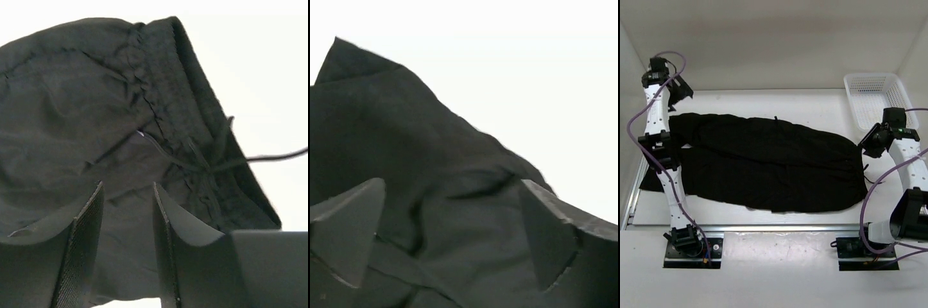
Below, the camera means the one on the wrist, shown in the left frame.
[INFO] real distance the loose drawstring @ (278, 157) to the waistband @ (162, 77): 133 mm
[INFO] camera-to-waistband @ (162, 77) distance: 219 mm
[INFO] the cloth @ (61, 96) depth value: 251 mm
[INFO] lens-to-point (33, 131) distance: 272 mm
